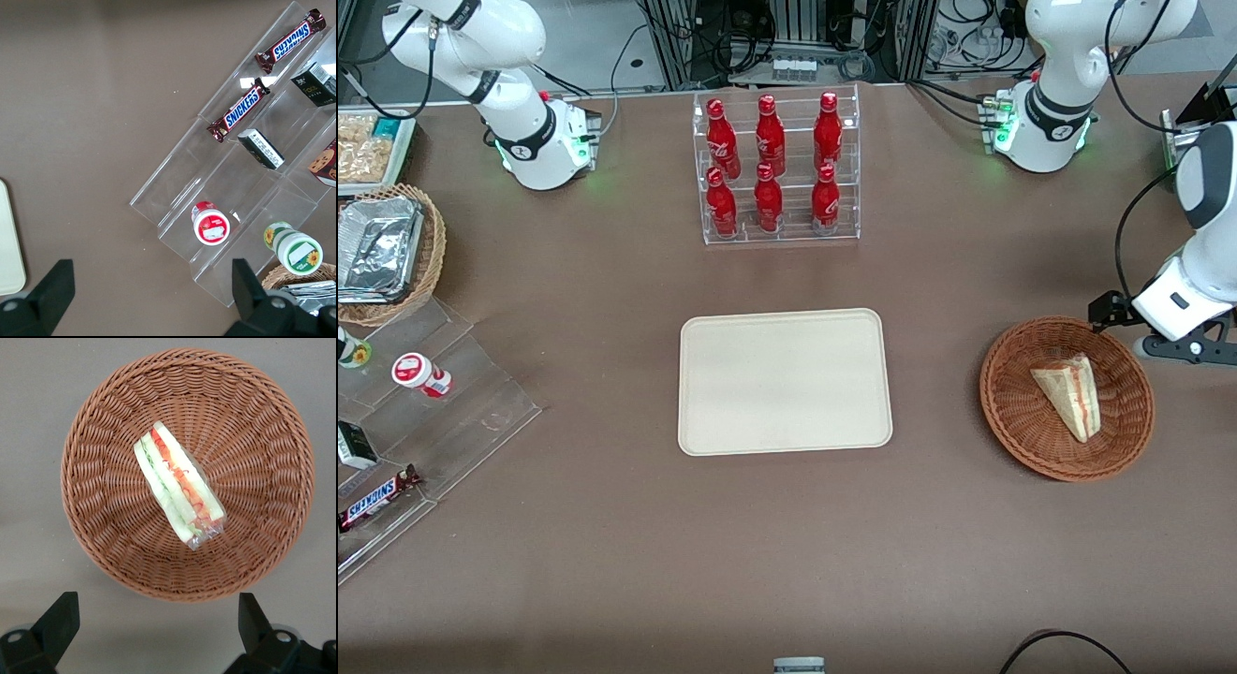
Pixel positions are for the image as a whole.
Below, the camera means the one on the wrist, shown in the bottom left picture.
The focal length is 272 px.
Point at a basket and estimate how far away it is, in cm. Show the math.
Pixel: (263, 428)
Edges: (97, 565), (277, 385)
Size in pixels = √((277 − 97)² + (565 − 385)²) = 255 px
Actual size ≈ 29.0 cm
Depth = focal length × actual size ÷ size in pixels = 272 × 29.0 ÷ 255 = 30.9 cm
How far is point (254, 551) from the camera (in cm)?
34.7
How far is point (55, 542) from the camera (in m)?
0.38
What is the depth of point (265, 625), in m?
0.11
